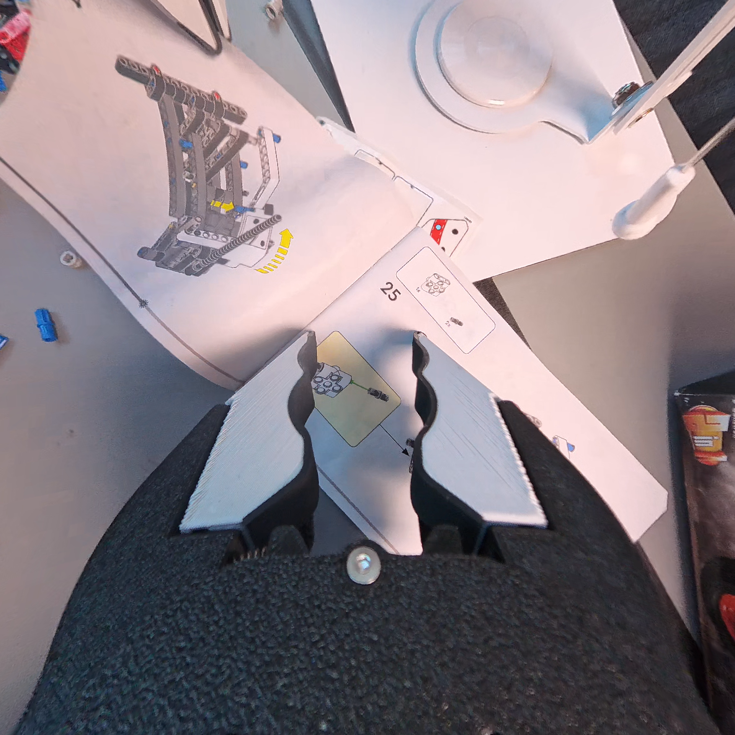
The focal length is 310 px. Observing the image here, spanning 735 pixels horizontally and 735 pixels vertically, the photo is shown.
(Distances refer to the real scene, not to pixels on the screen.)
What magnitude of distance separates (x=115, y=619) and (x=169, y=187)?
17.7 centimetres

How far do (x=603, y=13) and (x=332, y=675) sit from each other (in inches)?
12.23

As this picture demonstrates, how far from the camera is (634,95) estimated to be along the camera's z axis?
0.147 m

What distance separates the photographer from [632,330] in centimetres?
17.0

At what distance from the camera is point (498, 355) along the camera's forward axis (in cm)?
16.4

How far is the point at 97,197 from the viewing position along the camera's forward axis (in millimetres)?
154

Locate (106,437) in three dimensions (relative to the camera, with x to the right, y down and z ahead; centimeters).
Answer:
(-12.6, 3.4, 14.9)

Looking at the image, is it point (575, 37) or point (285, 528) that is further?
point (575, 37)

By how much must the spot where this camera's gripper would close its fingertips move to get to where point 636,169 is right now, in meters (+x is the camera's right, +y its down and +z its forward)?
(0.150, -0.096, 0.020)

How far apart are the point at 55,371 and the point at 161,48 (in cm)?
16.9

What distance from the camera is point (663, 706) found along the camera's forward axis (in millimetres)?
41

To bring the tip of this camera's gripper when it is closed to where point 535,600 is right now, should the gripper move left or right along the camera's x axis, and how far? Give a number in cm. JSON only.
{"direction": "right", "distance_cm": 2.6}

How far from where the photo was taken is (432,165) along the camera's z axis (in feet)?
0.532

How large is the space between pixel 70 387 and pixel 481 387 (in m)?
0.188

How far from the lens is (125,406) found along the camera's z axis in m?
0.151

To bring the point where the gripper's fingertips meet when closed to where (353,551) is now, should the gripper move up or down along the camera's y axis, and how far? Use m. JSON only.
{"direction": "down", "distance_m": 0.049}

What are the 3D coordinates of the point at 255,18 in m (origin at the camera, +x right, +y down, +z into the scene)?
(-0.061, -0.190, 0.168)

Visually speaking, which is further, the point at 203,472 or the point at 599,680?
the point at 203,472

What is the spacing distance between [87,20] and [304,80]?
107 mm

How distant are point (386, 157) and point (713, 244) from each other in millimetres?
193

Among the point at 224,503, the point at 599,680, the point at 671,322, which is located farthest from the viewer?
the point at 671,322

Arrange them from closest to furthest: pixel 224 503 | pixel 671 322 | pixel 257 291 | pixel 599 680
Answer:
pixel 599 680 < pixel 224 503 < pixel 257 291 < pixel 671 322

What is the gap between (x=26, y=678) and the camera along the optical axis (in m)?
0.139

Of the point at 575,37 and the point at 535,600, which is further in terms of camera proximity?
the point at 575,37

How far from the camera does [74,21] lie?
15.3 centimetres

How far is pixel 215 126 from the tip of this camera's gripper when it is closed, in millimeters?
132

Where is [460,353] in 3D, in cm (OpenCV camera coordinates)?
(4.9, -0.7, 16.2)
